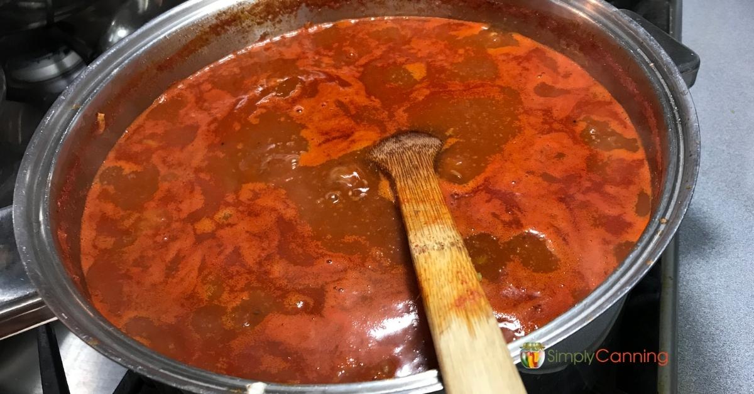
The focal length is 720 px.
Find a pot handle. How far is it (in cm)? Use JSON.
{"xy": [672, 49], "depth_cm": 48.1}
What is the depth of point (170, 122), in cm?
54.3
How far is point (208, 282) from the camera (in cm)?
43.6
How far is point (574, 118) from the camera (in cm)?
50.5
